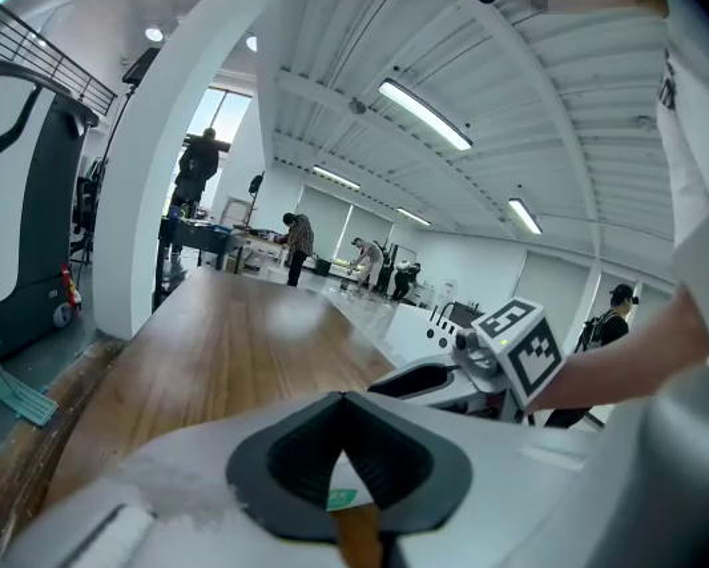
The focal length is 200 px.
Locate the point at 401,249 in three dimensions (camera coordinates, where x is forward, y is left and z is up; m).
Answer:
(4.888, -1.148, 0.849)

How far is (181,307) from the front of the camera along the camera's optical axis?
0.387 m

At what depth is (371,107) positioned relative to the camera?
209.2cm

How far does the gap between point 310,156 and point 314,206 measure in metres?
1.337

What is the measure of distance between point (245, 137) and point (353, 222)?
145.98 inches

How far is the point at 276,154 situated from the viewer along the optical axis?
166.04 inches

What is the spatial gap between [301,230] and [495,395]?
3179mm

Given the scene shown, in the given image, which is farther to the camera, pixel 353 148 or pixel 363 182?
pixel 363 182

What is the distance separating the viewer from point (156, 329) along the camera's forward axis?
281 millimetres

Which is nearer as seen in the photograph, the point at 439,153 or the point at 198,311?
the point at 198,311

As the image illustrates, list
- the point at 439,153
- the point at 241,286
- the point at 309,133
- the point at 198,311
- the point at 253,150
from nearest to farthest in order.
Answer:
the point at 198,311 → the point at 241,286 → the point at 439,153 → the point at 309,133 → the point at 253,150

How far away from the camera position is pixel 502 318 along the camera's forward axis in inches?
7.19

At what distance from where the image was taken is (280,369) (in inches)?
13.92

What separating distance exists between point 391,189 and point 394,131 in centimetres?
213.7

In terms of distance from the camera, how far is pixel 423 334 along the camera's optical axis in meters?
2.229

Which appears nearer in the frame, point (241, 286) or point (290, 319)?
point (290, 319)

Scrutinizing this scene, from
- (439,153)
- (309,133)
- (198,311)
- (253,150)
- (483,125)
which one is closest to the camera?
(198,311)

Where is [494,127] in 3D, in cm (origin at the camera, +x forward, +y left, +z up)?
(168.5, -158.0, 173.0)

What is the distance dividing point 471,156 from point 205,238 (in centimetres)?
326.6

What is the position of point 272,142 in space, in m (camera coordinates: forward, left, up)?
(3.405, 1.614, 2.893)

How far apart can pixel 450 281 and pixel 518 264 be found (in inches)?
63.94

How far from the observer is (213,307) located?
46.0 cm

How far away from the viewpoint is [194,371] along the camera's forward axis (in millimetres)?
250
